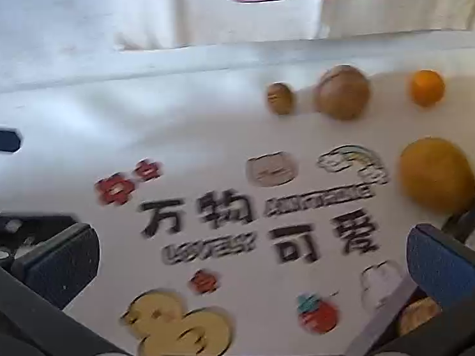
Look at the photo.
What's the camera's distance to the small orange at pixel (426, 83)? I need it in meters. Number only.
0.426
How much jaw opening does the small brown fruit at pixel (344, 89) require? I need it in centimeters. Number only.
4.6
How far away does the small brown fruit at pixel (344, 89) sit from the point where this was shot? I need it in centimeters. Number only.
40.4
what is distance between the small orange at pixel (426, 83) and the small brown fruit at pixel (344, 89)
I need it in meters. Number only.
0.087
